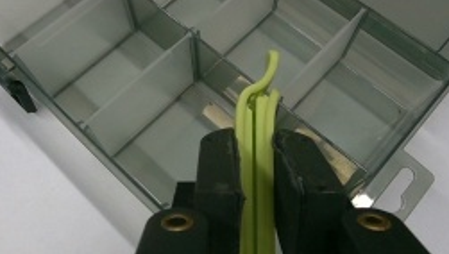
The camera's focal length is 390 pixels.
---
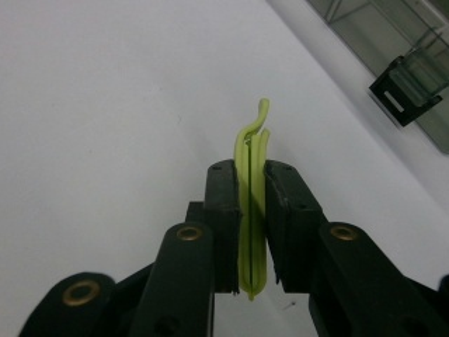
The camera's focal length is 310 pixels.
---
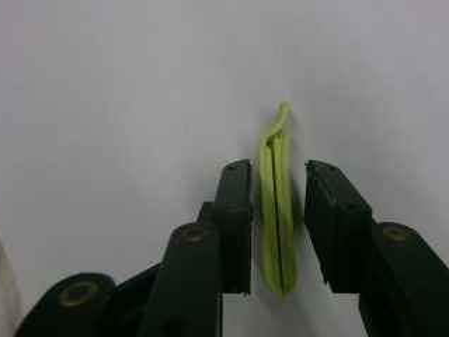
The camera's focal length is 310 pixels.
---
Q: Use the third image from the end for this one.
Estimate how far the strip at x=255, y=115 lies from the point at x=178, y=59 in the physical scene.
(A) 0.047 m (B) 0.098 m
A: B
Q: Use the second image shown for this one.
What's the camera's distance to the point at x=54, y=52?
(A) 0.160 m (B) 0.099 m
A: A
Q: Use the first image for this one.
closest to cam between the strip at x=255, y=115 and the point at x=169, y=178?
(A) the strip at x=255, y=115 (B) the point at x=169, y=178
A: A
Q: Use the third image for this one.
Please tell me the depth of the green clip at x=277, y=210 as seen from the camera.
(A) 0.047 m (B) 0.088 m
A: B
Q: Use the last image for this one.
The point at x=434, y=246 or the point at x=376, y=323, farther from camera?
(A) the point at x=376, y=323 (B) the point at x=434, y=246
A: B
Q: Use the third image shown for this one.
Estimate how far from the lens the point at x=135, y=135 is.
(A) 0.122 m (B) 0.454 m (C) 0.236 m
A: A
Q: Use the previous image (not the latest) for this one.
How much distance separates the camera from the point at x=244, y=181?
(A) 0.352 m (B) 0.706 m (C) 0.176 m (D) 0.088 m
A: D
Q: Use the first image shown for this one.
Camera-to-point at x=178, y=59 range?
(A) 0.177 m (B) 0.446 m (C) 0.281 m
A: A
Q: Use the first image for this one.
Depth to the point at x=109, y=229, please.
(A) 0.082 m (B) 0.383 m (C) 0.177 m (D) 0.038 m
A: C
